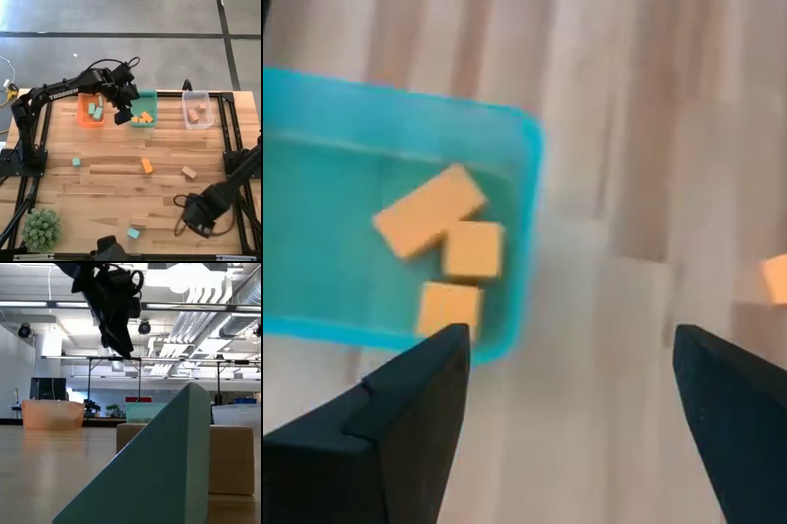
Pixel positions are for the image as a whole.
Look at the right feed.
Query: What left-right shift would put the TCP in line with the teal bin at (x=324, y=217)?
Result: My estimate is 13.8 cm left.
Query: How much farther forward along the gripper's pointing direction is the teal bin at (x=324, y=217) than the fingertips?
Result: Close to 17.8 cm.
